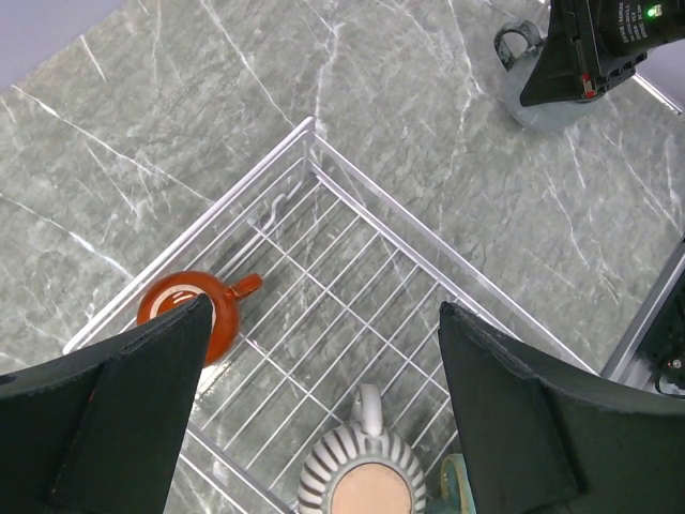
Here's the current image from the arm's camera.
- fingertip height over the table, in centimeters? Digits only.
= 29.8
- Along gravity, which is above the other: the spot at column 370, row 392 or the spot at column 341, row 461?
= spot at column 341, row 461
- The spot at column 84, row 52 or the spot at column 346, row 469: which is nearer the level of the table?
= spot at column 84, row 52
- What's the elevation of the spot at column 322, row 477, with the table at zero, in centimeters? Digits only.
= 11.6
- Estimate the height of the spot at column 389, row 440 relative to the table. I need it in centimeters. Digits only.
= 10.9
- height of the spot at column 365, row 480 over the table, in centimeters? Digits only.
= 12.3
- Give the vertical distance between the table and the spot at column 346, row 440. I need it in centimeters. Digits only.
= 10.7
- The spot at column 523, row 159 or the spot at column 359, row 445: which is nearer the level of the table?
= spot at column 523, row 159
